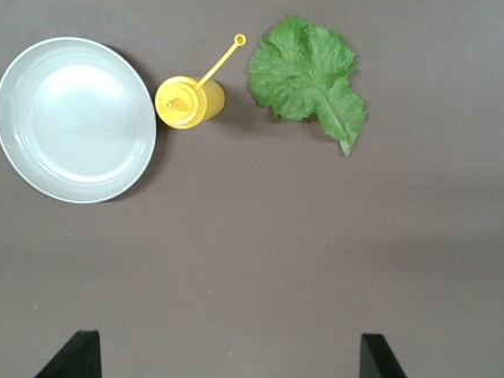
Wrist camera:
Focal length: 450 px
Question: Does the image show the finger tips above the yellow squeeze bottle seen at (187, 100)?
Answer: no

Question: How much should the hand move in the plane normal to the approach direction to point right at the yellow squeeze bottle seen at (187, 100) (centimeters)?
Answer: 5.3 centimeters to the left, 10.4 centimeters up

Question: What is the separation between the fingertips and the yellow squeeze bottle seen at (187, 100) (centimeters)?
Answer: 26.5 centimeters

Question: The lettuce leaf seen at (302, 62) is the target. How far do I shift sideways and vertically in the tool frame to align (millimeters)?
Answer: 59 millimeters to the right, 155 millimeters up

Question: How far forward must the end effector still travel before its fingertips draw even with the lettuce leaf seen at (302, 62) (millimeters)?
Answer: 364 millimeters

